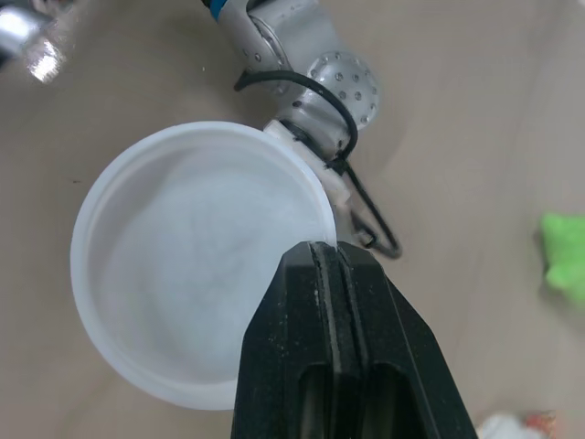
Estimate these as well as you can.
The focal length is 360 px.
| camera range to pixel (345, 263) | 75 millimetres |
| lens-to-pixel (159, 249) distance | 113 millimetres |
| 3D dist pixel (124, 241) to pixel (312, 52) | 172 millimetres |
| more distant: pixel (209, 399) or pixel (326, 66) | pixel (326, 66) |
| pixel (103, 302) camera depth | 99 millimetres |
| pixel (124, 241) compared to pixel (312, 52), nearer | pixel (124, 241) |
| true distance pixel (326, 66) to pixel (103, 302) | 187 millimetres |
| true distance pixel (209, 399) to pixel (345, 263) | 58 millimetres |
